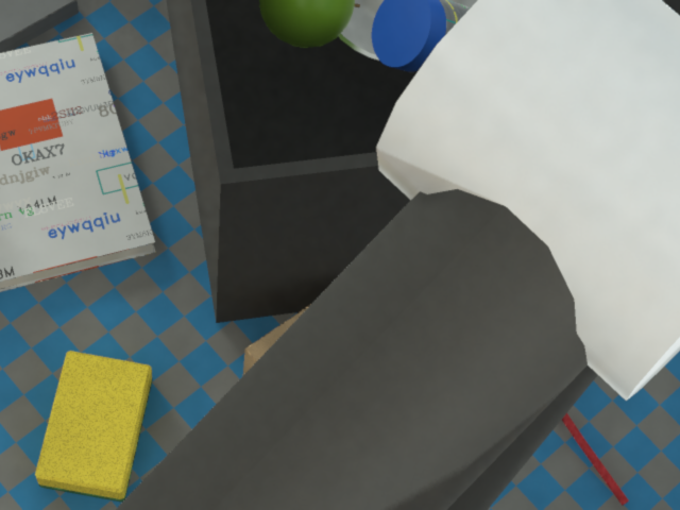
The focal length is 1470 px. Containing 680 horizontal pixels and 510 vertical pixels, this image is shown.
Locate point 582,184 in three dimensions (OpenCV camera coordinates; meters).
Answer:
(0.076, -0.022, 0.459)

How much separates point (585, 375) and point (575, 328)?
0.08 meters

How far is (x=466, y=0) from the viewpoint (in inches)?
42.44

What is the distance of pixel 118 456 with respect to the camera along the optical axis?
986 mm

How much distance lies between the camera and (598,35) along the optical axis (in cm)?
46.8

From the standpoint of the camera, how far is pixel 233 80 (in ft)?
3.74

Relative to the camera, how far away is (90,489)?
3.219 ft

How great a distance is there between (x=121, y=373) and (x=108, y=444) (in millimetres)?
51

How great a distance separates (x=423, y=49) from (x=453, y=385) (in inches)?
19.69

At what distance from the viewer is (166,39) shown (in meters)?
1.15

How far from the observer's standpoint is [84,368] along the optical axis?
3.312 ft

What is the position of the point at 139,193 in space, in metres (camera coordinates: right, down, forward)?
(-0.147, -0.045, 1.077)

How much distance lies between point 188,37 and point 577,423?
15.20 inches

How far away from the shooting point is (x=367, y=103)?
114.3cm

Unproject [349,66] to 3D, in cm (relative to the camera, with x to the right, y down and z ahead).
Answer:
(0.7, -14.8, 115.5)

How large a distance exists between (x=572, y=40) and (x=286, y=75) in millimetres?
694

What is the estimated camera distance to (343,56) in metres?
1.16

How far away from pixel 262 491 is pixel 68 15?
2.439 ft
